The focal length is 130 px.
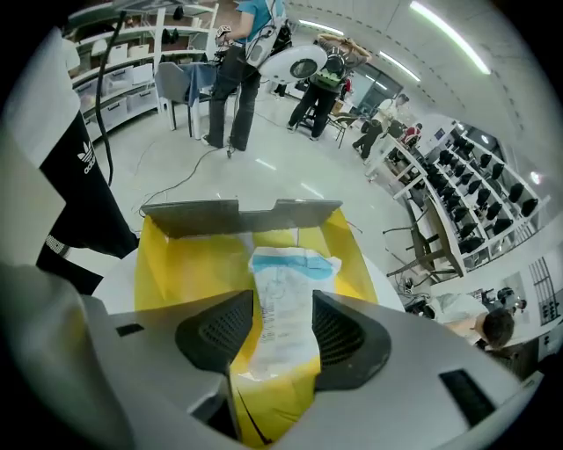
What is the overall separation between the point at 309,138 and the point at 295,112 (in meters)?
0.481

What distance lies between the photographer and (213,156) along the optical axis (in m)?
1.190

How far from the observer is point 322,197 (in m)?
1.333

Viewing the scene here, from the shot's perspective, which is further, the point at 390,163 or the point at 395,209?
the point at 390,163

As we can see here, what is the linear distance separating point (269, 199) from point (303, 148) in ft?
3.897

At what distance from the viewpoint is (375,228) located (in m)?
1.358

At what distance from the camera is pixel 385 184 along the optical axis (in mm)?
2158

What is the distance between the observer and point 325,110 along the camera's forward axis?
1553 millimetres

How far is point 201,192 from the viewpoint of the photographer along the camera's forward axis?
956 mm

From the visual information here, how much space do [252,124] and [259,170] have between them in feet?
3.828

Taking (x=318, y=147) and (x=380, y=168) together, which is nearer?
(x=318, y=147)

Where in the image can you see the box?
[186,264]

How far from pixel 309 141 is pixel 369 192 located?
1238 millimetres

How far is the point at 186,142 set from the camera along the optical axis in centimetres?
117.8

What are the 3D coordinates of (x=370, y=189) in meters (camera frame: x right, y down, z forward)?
(1.373, -0.551, 1.796)

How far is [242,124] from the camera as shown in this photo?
1086mm

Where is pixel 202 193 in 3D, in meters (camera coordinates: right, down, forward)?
(-0.629, -0.249, 0.954)

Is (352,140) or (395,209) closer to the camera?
(395,209)
